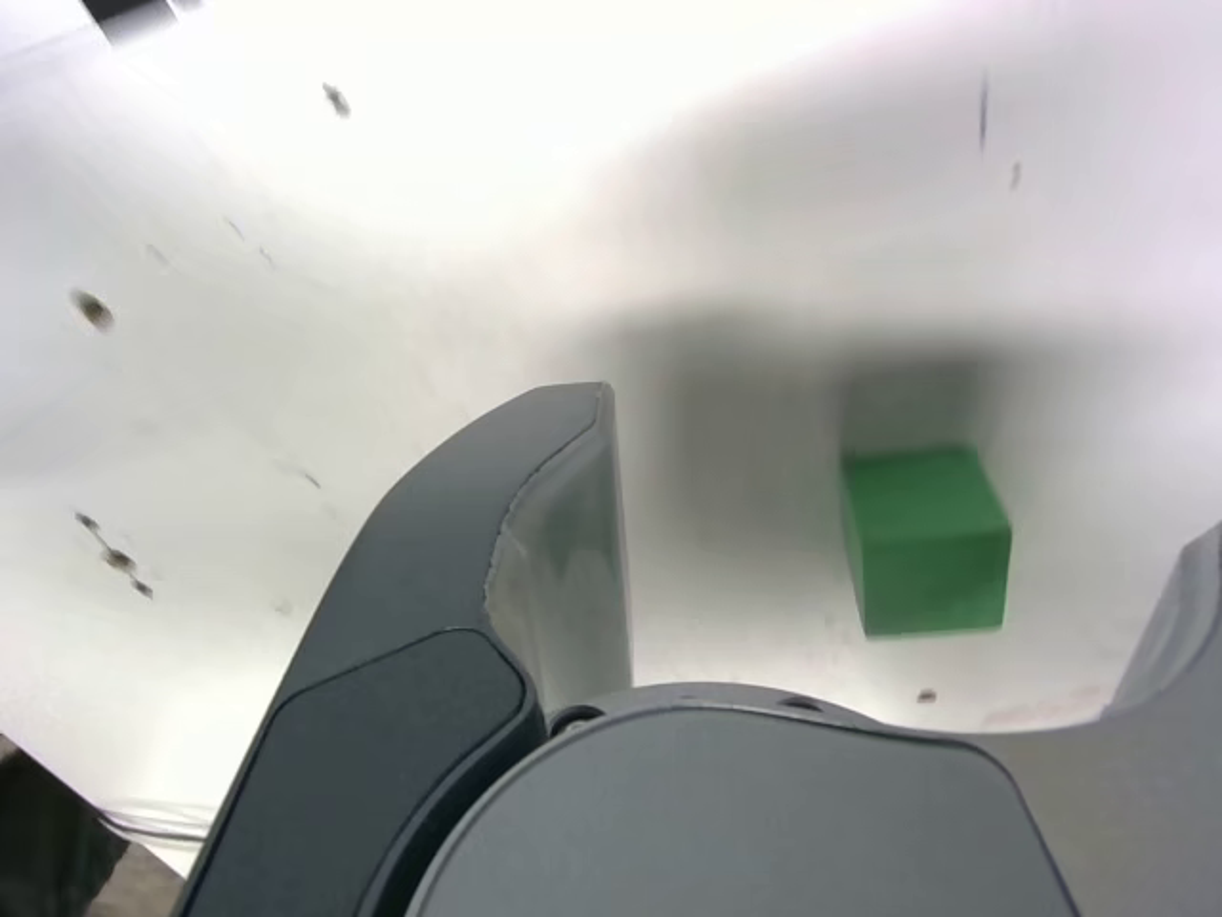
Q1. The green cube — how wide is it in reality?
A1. 1.6 inches

